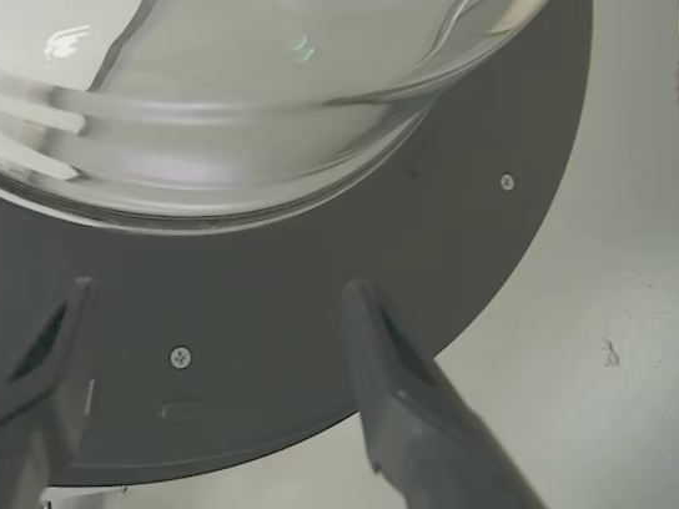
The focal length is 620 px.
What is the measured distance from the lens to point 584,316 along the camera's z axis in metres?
0.61

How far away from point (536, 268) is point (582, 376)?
117 mm

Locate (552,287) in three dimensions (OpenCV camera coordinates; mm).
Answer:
(198, 32, 644)

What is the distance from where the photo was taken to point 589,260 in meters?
0.61

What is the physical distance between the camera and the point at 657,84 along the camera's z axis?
58.8cm

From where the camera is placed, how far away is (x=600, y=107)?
2.097 ft

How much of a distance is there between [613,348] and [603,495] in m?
0.12

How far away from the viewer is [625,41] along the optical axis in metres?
0.63

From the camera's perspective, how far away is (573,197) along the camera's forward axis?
0.65 m

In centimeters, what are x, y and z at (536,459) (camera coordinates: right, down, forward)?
(17.6, 19.0, 61.7)

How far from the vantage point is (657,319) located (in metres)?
0.55

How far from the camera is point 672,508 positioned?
0.50 m

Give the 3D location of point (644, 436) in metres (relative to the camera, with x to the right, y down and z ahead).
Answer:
(0.232, 0.142, 0.535)

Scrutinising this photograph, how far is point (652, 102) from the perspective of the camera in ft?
1.93
